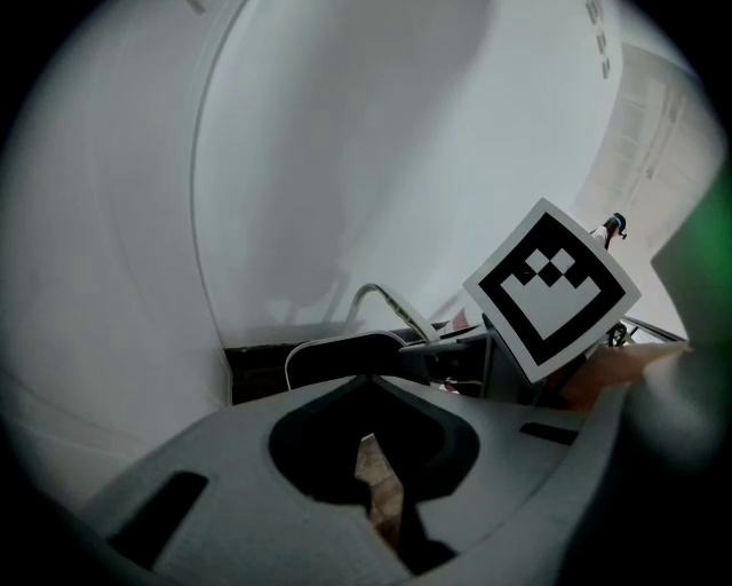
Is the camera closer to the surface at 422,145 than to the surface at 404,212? Yes.
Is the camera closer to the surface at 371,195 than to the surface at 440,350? No.
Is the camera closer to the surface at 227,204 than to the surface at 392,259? Yes.
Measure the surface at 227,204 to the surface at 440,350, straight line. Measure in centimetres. 25.6
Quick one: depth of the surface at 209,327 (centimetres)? 21.5
